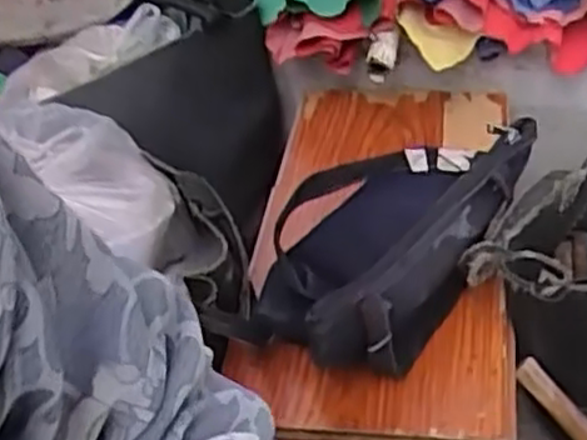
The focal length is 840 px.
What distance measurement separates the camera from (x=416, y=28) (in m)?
0.99

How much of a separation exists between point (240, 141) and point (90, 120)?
38.5 cm

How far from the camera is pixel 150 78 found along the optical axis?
3.958 feet

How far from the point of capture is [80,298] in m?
0.32

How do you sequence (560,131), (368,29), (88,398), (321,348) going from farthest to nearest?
1. (560,131)
2. (368,29)
3. (321,348)
4. (88,398)

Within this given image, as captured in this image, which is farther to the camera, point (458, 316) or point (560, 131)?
point (560, 131)

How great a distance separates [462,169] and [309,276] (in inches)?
7.50

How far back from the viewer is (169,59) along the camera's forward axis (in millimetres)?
1170

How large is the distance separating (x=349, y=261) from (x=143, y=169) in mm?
214

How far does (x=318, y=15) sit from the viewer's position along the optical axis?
1.04m

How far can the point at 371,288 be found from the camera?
0.68 metres

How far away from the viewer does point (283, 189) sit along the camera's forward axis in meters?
0.94

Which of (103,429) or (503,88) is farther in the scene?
(503,88)

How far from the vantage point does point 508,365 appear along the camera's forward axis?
729mm

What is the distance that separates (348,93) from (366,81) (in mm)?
64

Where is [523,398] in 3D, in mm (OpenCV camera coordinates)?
(257, 199, 914)

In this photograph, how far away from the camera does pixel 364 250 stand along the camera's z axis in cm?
73.7

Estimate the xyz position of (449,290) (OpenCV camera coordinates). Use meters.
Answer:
(0.144, 0.065, 0.762)

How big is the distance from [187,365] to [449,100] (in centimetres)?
79.1

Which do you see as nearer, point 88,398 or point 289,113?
point 88,398

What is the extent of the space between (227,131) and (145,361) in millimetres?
877

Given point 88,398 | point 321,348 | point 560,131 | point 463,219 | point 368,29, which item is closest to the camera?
point 88,398

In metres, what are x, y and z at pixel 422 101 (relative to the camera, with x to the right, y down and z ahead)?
(0.167, -0.153, 1.083)
